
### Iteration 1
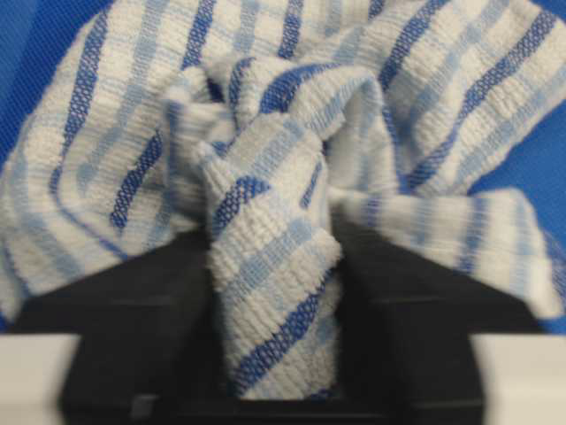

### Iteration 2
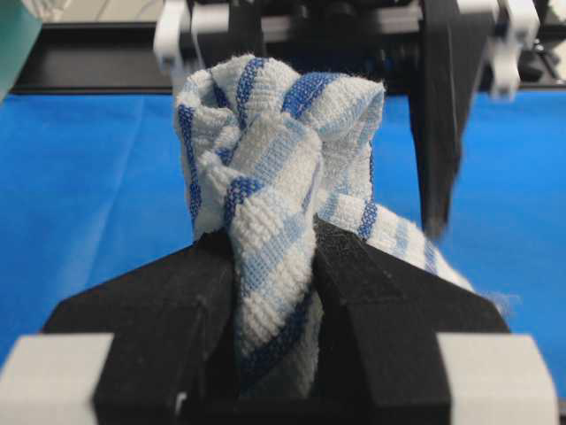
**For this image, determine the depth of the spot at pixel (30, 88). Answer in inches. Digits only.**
28.3

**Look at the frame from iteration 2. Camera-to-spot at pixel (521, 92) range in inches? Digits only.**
26.2

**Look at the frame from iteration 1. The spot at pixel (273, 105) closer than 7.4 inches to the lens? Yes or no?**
Yes.

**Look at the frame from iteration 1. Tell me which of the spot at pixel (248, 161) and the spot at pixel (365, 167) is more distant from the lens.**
spot at pixel (365, 167)

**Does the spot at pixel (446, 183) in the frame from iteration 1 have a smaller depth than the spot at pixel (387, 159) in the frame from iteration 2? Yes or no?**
Yes.

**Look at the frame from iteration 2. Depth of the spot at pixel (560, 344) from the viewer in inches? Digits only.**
16.2

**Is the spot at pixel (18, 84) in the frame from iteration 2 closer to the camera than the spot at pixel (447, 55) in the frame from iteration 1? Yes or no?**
No.

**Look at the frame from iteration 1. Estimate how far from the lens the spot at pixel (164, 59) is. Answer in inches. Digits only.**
6.3

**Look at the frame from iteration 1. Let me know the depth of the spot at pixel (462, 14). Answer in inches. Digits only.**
6.2

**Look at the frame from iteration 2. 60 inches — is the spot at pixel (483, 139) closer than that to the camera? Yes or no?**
Yes.

